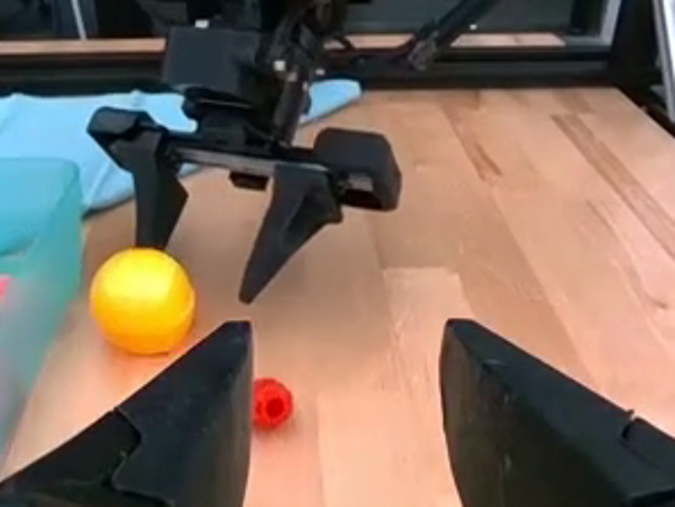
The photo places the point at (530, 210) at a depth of twenty-one inches.
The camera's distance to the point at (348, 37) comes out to thirty inches.
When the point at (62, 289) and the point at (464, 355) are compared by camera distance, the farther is the point at (62, 289).
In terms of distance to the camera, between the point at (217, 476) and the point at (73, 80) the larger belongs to the point at (73, 80).
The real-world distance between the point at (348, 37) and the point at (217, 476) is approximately twenty-nine inches.
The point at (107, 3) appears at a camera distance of thirty-eight inches.
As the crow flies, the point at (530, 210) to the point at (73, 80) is seventeen inches.
